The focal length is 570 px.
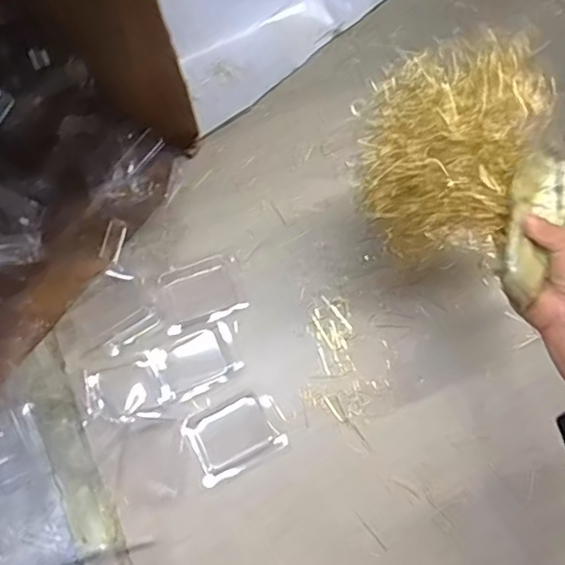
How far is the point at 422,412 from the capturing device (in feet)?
1.914

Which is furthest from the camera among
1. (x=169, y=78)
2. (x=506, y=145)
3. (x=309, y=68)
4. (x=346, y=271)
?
(x=309, y=68)

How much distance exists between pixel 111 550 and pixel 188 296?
26.2cm

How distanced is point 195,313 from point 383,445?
236 mm

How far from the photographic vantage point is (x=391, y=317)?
612 mm

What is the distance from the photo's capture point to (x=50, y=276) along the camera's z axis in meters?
0.625

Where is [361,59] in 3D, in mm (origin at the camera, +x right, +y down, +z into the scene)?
(97, -275, 709)

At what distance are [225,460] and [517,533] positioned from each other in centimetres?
28.7

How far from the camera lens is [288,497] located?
22.21 inches

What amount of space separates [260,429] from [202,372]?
83 millimetres

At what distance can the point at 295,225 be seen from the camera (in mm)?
645

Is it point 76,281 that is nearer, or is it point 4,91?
point 4,91

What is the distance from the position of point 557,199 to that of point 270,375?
31.5 centimetres

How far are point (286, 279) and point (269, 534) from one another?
0.257 m

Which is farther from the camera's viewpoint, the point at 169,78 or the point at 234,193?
the point at 234,193

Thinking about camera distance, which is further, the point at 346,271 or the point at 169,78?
the point at 346,271

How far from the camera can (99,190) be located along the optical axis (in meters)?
0.612

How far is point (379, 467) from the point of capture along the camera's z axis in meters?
0.571

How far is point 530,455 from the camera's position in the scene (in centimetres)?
56.8

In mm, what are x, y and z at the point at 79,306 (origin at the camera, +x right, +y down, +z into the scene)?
(-220, 26, 623)

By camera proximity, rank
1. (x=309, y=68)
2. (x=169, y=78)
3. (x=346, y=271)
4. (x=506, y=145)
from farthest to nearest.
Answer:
(x=309, y=68), (x=346, y=271), (x=169, y=78), (x=506, y=145)

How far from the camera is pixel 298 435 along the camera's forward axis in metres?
0.579

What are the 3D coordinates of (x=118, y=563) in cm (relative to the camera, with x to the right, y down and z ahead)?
(-15.9, 27.3, 55.7)
